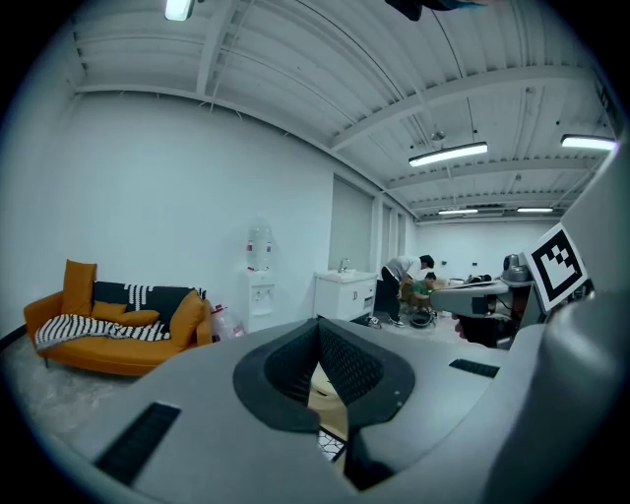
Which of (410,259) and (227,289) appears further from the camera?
(410,259)

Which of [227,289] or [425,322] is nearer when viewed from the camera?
[227,289]

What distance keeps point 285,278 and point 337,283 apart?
683 mm

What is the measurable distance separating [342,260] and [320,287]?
0.818 m

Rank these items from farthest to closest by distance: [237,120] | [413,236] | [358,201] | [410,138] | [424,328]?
1. [413,236]
2. [358,201]
3. [424,328]
4. [410,138]
5. [237,120]

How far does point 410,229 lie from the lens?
4891 mm

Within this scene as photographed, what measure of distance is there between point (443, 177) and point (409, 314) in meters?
2.990

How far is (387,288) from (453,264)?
159.65 inches

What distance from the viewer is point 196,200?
123.8 cm

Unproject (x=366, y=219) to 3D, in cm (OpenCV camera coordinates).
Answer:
(114.9, -71.7, 336.3)

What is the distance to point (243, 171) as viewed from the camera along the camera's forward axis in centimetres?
153.4

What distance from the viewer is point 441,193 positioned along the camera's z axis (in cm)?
335.3

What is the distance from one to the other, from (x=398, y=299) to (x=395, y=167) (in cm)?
263.9

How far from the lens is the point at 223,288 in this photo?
1.442 m

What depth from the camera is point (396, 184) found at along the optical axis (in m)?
3.203

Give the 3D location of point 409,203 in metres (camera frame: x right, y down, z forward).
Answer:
(3.075, -1.543, 4.382)

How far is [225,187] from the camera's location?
142.3 cm

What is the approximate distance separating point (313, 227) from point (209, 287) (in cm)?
157.8

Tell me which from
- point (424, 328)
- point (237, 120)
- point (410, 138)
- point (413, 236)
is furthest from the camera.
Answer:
point (413, 236)

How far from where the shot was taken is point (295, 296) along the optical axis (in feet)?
6.673

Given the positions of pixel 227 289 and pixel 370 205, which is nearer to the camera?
pixel 227 289

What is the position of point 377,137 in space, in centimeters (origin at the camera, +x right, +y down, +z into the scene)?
(95.1, -179.4, 194.6)

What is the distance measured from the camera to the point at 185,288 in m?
1.168
